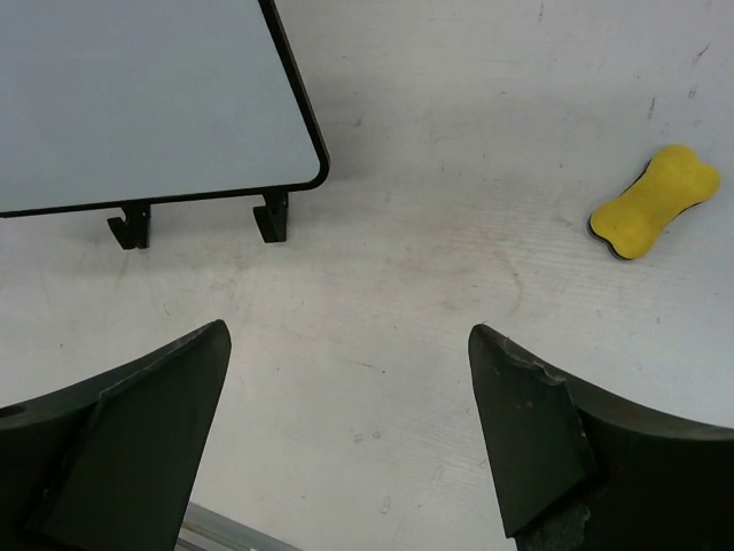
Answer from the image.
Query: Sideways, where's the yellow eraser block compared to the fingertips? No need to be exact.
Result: 194 millimetres to the right.
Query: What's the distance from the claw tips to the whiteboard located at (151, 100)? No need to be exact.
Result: 198 millimetres.
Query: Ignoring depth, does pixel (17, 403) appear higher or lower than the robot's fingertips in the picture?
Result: Lower.
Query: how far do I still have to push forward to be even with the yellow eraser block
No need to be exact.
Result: 138 millimetres.
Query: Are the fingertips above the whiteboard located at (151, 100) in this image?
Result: No.
